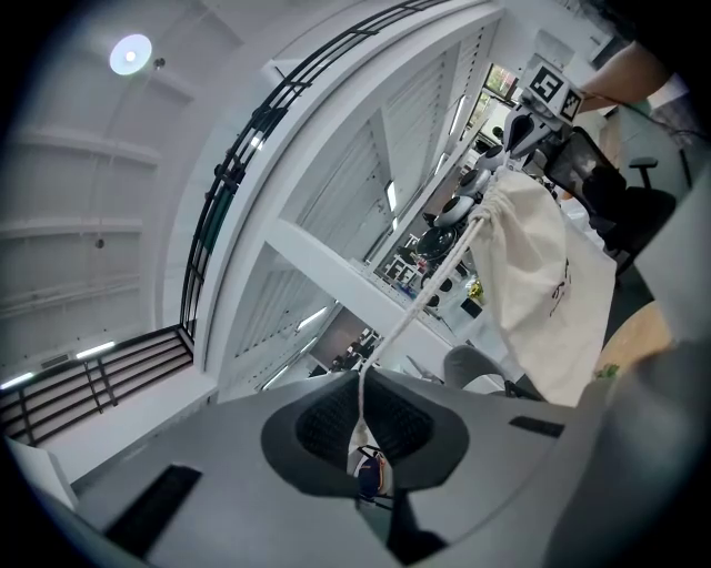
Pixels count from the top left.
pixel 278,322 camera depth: 10.1 feet
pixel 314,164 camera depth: 3.5 feet
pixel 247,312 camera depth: 5.2 feet
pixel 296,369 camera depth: 16.8 feet
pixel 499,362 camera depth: 3.4 feet
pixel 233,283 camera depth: 4.3 feet
